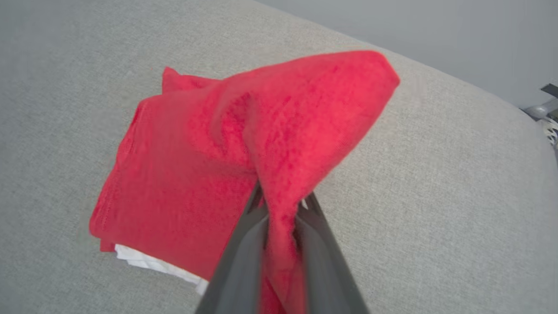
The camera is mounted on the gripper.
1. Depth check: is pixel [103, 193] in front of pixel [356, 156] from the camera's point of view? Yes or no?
yes
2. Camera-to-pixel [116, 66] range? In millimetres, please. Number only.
272
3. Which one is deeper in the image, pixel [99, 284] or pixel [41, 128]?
pixel [41, 128]
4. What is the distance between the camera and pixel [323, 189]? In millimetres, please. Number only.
241
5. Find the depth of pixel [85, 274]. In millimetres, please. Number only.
202
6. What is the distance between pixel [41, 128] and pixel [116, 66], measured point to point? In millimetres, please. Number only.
106
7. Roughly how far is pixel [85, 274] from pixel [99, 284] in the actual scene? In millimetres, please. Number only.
17
